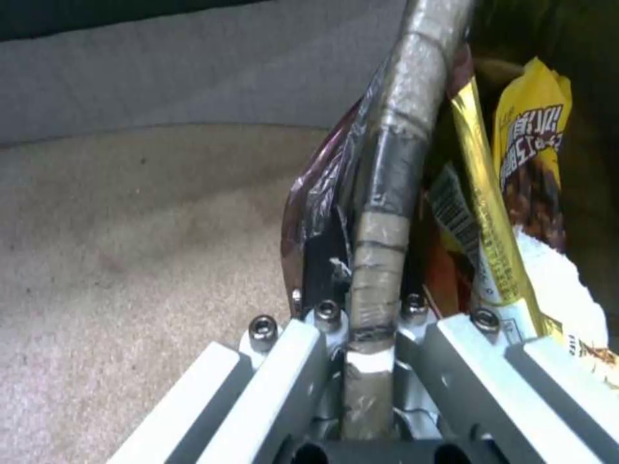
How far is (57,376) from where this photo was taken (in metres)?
0.33

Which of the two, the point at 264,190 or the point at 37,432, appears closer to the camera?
the point at 37,432

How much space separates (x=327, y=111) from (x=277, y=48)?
0.312 ft

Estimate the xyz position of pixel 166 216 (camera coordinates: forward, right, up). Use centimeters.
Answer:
(42.0, -19.0, 1.6)

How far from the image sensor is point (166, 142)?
473 millimetres

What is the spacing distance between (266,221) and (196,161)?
13.3cm

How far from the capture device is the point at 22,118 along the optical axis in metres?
0.45

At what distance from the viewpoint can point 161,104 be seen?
45.5cm

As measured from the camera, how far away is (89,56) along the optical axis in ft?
1.32

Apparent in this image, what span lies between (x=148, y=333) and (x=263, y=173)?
0.21 metres

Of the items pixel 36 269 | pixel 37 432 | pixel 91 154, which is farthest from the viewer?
pixel 91 154

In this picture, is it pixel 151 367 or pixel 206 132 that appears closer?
pixel 151 367

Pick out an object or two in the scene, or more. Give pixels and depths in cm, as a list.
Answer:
- trash bin [193,77]: 42.8 cm

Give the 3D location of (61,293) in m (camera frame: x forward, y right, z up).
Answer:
(0.372, -0.295, -0.055)

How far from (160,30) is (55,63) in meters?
0.15

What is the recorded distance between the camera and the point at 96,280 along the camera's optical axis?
1.244 ft

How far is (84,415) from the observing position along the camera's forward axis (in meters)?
0.31

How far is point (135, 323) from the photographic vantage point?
14.02 inches
